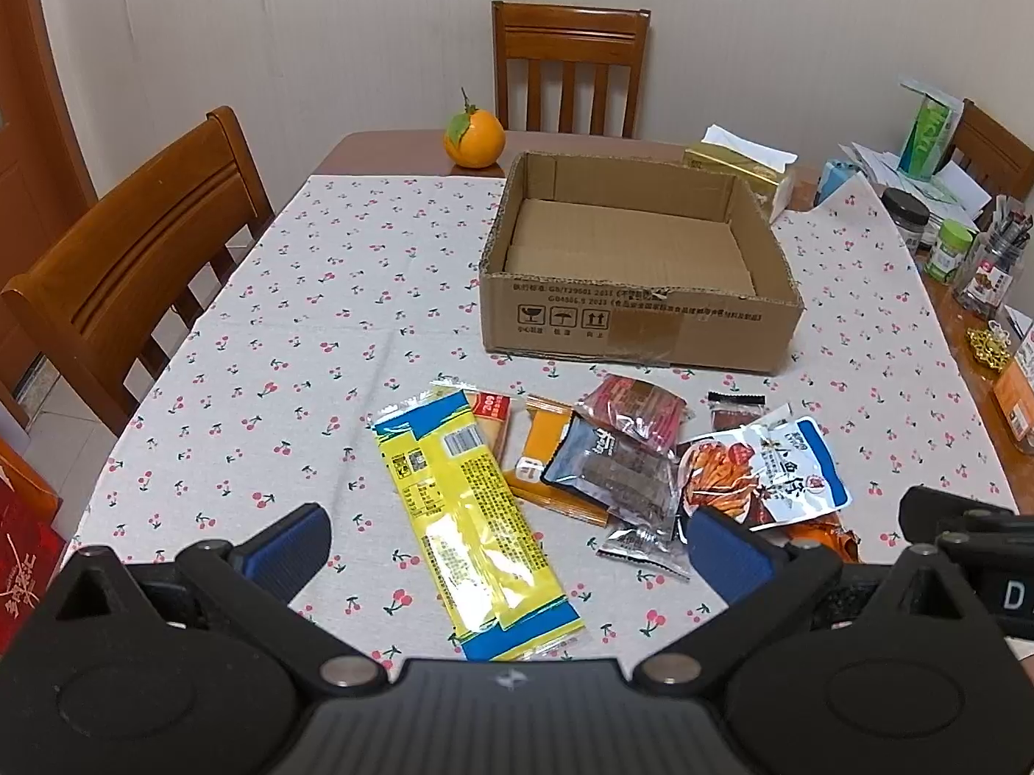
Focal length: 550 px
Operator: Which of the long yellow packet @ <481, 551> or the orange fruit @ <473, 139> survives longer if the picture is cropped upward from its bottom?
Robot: the orange fruit
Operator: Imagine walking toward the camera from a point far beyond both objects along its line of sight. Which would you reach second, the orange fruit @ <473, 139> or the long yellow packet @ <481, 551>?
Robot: the long yellow packet
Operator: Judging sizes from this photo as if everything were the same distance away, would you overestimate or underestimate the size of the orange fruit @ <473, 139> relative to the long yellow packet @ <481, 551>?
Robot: underestimate
